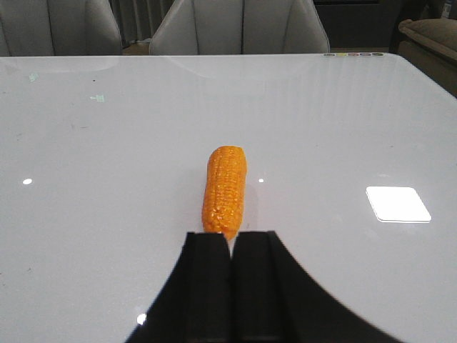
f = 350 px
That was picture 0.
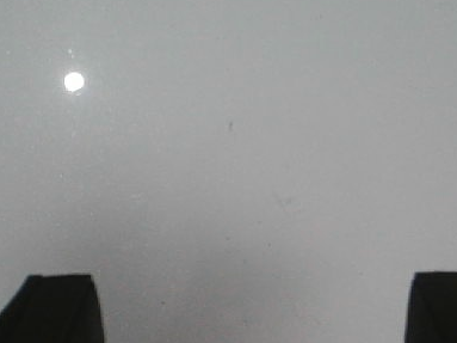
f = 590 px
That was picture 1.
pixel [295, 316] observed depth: 33.7 cm
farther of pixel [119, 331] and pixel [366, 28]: pixel [366, 28]
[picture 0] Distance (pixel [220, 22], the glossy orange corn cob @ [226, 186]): 76.2 cm
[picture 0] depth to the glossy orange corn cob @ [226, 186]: 34.1 cm
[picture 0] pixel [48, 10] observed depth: 111.4 cm
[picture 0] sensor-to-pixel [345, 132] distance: 51.4 cm
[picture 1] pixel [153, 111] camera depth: 38.6 cm
